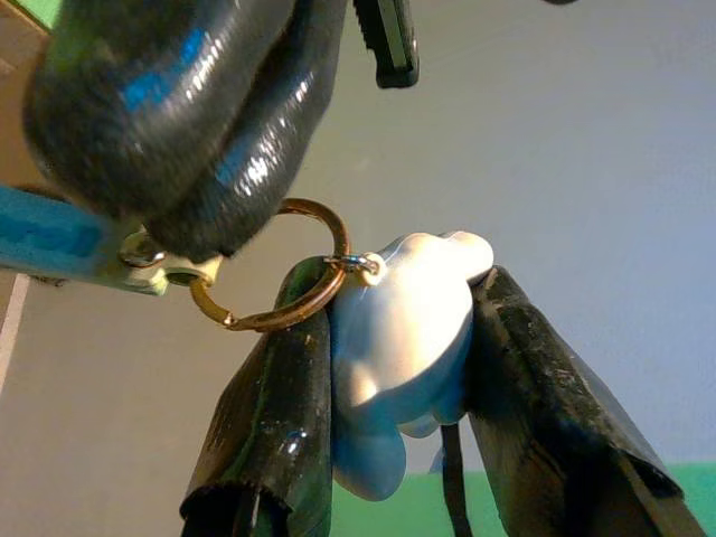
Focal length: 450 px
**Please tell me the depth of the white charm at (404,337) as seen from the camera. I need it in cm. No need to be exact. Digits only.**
7

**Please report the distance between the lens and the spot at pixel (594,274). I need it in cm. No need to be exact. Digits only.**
41

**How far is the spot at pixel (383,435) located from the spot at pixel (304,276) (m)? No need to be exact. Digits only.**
0.03

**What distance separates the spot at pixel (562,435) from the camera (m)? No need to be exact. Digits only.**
0.06

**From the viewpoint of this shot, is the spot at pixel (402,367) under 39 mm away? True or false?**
false

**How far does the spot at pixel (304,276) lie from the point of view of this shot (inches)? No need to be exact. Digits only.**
3

